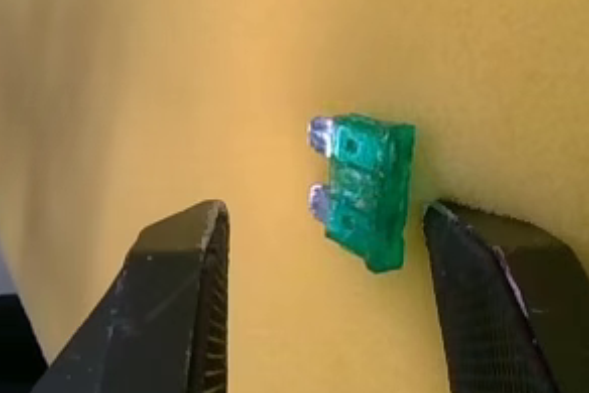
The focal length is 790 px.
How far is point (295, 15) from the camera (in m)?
0.117
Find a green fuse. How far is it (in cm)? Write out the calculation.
Position in the image: (370, 190)
Edge pixels: (362, 117), (362, 258)
Apparent size = 258 - 117 = 141 px
Real size ~ 1.8 cm
Distance from the camera = focal length * real size / apparent size = 790 * 1.8 / 141 = 10.1 cm
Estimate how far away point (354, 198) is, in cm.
10.2
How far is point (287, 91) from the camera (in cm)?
12.0
